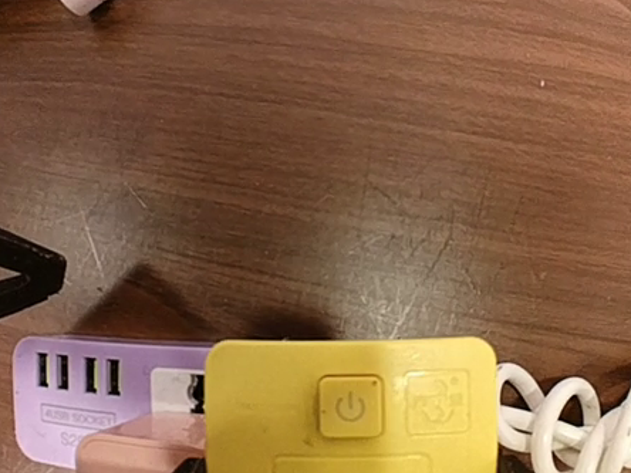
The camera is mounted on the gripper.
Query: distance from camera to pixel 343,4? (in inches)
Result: About 8.4 in.
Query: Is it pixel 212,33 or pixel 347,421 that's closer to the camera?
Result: Pixel 347,421.
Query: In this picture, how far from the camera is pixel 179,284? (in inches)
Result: About 7.6 in.
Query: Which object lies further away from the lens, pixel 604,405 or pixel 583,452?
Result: Pixel 604,405.
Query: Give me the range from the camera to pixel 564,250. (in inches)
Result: About 7.3 in.
